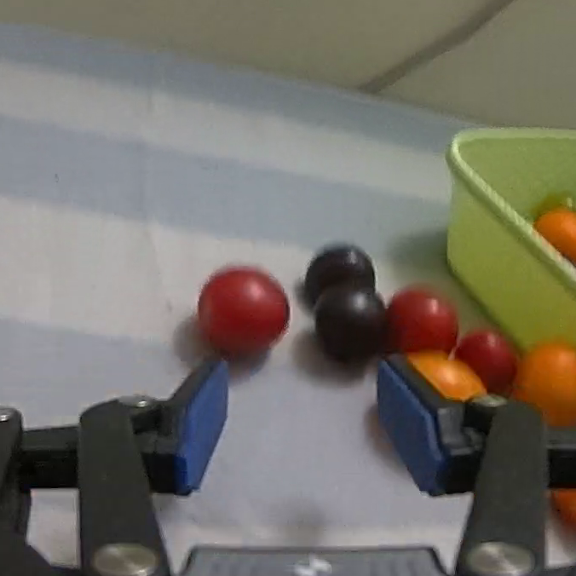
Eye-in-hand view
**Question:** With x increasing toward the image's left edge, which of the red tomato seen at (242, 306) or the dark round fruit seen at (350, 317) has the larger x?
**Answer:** The red tomato.

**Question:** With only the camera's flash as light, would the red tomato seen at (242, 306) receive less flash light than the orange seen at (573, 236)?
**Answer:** No.

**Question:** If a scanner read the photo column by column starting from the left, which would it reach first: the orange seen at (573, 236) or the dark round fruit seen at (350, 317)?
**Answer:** The dark round fruit.

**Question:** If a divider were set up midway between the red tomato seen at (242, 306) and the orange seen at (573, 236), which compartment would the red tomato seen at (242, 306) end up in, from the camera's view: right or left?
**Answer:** Left.

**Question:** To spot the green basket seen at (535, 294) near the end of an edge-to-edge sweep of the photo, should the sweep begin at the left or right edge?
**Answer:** Left.

